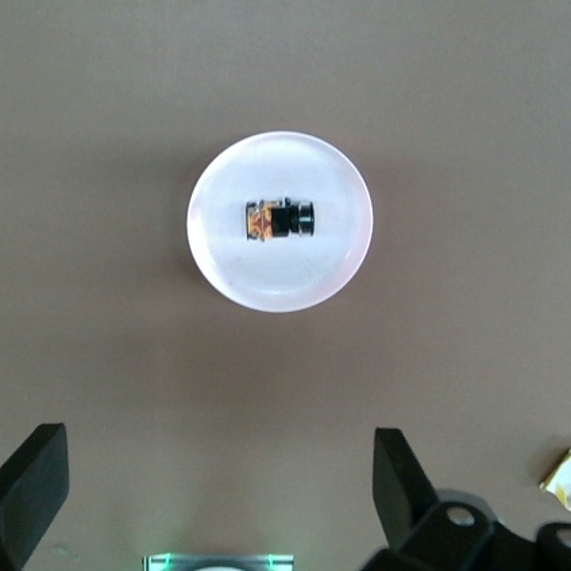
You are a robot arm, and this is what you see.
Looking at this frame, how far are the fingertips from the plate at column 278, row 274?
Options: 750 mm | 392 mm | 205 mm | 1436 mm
392 mm

